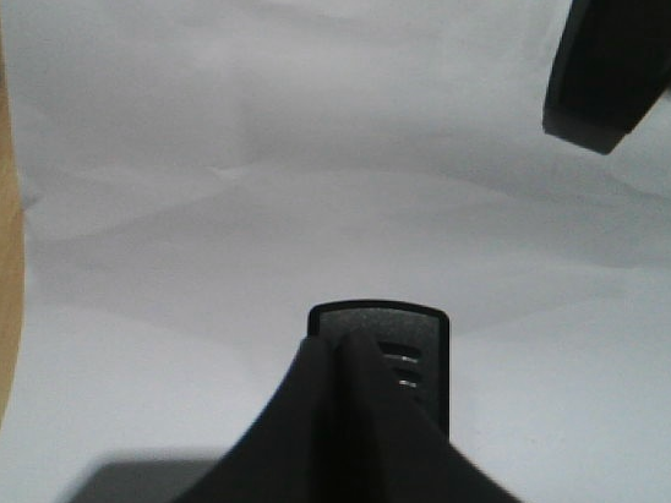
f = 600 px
Question: Compute the depth of the spot at [352, 258] in camera coordinates. [inches] Number only.
Answer: 8.6

Question: Does the spot at [207, 485] or the spot at [503, 389] sit farther from the camera?
Answer: spot at [503, 389]

Question: How far off is the spot at [605, 200] from the spot at [185, 160]? [inches] Number only.
Answer: 6.4

Question: What's the camera's distance to the spot at [605, 200]? [inches] Number only.
Answer: 8.8

Question: Compute the norm of the vector from the spot at [352, 258] to the spot at [503, 389]. [inches] Number only.
Answer: 2.7

